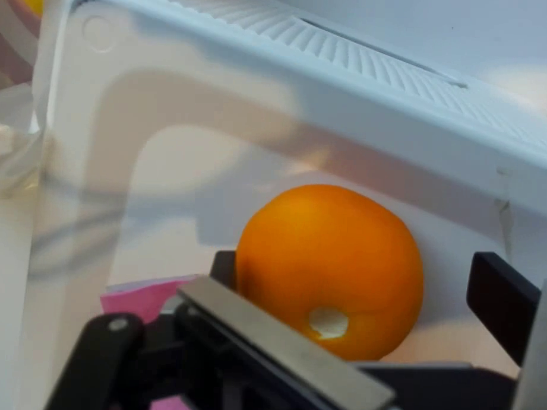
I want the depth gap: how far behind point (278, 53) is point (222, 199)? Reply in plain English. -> 0.030 meters more distance.
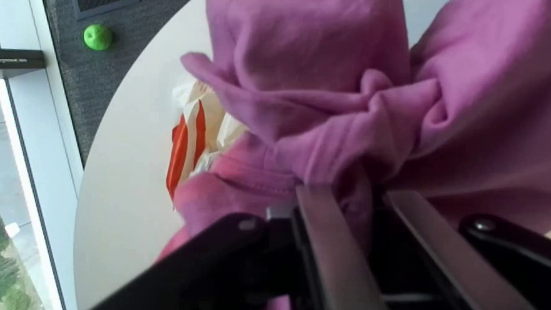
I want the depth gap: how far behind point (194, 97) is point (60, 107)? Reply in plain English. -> 0.971 meters more distance.
